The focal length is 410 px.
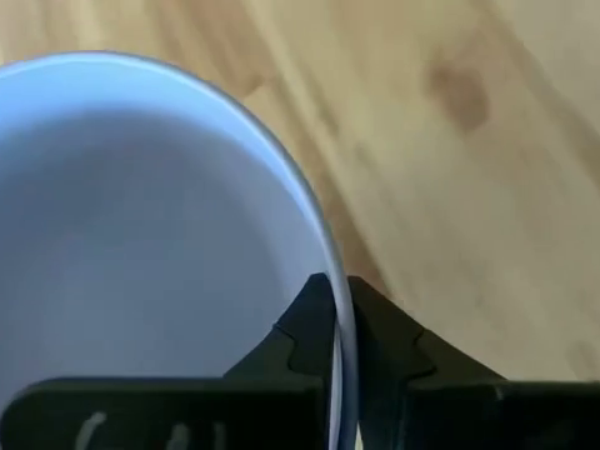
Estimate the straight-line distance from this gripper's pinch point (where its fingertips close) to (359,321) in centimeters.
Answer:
2.6

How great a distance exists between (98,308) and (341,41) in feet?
0.515

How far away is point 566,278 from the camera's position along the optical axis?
0.496 feet

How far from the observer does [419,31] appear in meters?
0.183

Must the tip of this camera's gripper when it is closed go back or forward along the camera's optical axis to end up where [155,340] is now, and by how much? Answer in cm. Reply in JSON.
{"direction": "forward", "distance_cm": 2.4}

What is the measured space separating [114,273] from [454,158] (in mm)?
139

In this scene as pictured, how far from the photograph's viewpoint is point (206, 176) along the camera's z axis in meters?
0.124

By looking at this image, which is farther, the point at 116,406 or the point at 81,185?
the point at 81,185

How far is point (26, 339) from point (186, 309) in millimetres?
55

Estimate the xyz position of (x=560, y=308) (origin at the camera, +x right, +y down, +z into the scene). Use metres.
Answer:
(0.099, 0.032, 0.151)

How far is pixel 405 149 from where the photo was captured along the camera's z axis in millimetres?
178

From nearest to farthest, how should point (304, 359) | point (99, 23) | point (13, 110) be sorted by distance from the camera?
1. point (304, 359)
2. point (13, 110)
3. point (99, 23)

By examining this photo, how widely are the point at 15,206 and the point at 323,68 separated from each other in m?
0.141

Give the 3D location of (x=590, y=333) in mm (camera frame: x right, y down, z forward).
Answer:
(108, 40, 146)

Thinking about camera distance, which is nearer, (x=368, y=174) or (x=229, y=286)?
(x=229, y=286)

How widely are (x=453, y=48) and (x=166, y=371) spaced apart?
0.173 metres

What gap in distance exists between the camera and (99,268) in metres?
0.136

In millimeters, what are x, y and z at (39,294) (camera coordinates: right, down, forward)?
(-87, 23, 135)

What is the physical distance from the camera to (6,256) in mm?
133

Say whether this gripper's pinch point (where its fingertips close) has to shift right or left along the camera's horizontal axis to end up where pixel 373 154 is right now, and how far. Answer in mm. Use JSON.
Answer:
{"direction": "right", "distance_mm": 21}

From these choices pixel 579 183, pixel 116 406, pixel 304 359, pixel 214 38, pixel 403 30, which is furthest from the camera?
pixel 214 38

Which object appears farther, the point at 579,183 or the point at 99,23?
the point at 99,23

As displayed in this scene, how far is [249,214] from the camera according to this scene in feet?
0.406

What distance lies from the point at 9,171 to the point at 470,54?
180mm

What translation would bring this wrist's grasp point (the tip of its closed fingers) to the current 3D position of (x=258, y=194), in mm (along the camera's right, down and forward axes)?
(-24, -29, 10)

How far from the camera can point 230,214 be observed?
0.413 feet

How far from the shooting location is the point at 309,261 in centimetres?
11.5
